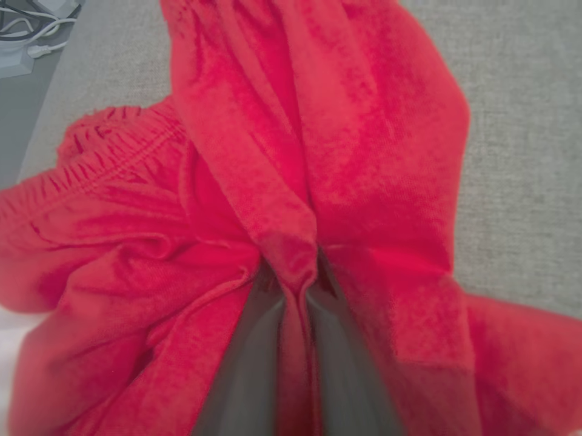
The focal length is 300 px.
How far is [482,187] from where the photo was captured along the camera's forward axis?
101 millimetres

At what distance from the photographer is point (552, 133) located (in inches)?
4.06

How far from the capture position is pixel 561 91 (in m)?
0.11

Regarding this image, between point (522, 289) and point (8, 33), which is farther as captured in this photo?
point (8, 33)

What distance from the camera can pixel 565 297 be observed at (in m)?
0.09

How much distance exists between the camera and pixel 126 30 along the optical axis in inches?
6.46

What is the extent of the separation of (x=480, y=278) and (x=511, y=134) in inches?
2.20

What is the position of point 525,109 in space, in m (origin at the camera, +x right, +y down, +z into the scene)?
(0.089, -0.041, 0.107)

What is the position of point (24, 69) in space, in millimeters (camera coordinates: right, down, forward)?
(-669, -372, 722)

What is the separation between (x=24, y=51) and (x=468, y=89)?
3.373 ft

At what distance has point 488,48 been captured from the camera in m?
0.12

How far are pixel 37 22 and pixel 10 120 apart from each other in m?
0.28

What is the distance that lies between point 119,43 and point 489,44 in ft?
0.61

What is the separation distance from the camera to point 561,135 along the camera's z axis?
0.336 feet

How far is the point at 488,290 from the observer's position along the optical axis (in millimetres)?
94

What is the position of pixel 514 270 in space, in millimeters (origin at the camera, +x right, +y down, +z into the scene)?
(72, 17, 93)

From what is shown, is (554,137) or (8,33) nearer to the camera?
(554,137)

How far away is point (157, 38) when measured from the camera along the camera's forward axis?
154mm

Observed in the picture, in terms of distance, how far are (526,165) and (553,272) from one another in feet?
0.12
